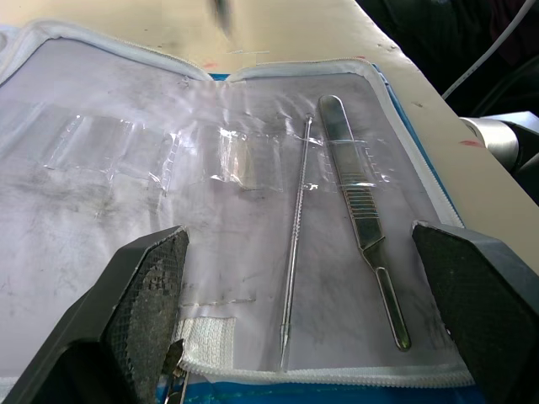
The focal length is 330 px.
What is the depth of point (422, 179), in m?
0.117
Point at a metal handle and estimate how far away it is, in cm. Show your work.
Pixel: (392, 306)
Edges: (379, 267), (406, 350)
Apparent size = √((406 − 379)² + (350 − 267)²) = 87 px
Real size ≈ 2.2 cm
Distance from the camera = focal length × real size / apparent size = 330 × 2.2 / 87 = 8.3 cm
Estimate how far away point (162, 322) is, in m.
0.077
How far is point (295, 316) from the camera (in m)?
0.084
